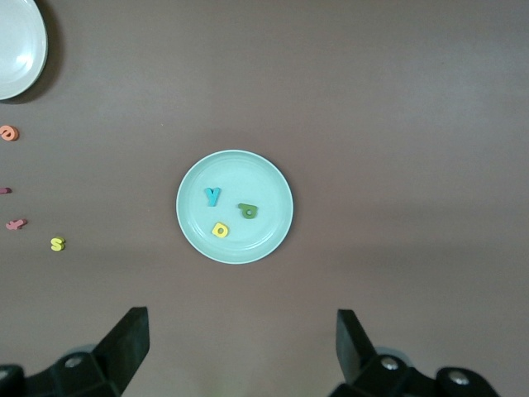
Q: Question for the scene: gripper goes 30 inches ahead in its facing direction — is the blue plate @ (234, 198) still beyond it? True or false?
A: False.
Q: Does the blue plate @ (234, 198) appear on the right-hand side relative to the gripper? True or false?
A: False.
